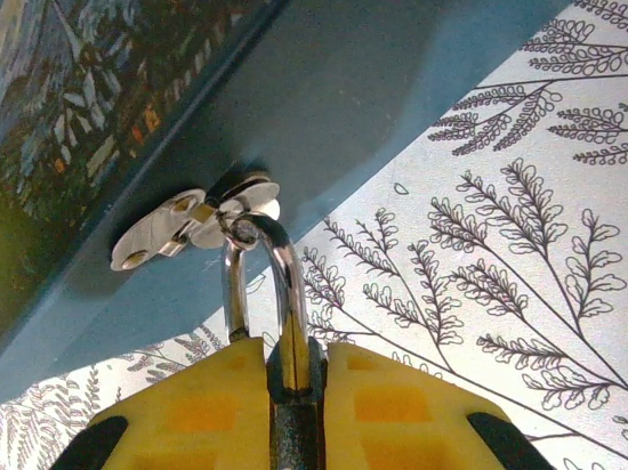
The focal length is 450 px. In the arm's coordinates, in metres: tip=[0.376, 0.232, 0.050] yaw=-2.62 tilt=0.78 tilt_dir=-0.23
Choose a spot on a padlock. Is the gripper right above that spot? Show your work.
Padlock: at (308, 410)
Spot straight below the gripper: (371, 331)
Offset right in the picture ≈ 0.015 m, ignoring height (the point only appears left of the landing spot because of the viewpoint)
Offset up in the picture ≈ 0.000 m
Picture right, in the arm's axes = (cos(yaw), sin(yaw)) = (cos(-2.62), sin(-2.62)) = (-0.867, -0.498)
Picture up, in the arm's axes = (-sin(yaw), cos(yaw)) = (0.498, -0.867)
Move = offset right × picture right + offset up × picture up = 0.015 × (-0.867, -0.498) + 0.000 × (0.498, -0.867) = (-0.013, -0.007) m
New position = tip + move = (0.376, 0.232) + (-0.013, -0.007) = (0.363, 0.225) m
Distance to move = √((-0.013)² + (-0.007)²) = 0.015 m
Lined up (within 0.02 m)? 0.015 < 0.02, so yes
